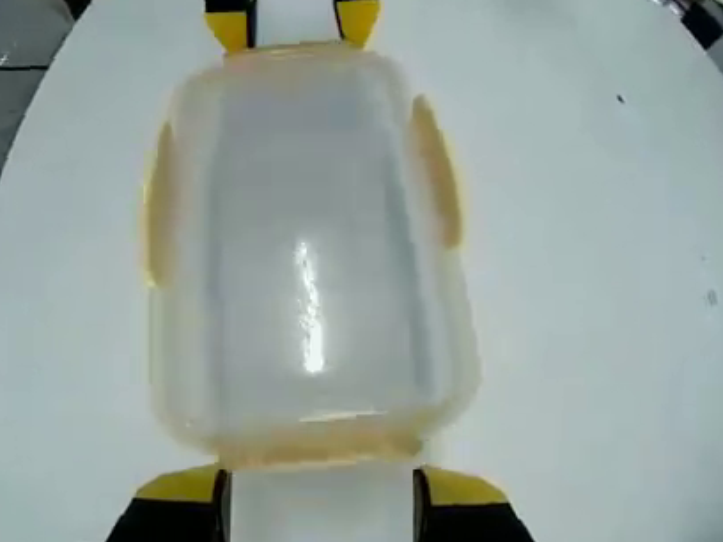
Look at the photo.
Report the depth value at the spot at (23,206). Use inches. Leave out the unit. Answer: 8
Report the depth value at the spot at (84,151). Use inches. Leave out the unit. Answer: 9
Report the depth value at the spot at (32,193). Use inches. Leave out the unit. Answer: 8
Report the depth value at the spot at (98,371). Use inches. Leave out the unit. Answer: 7
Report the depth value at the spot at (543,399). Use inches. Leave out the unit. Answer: 7
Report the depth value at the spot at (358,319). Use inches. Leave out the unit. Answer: 7
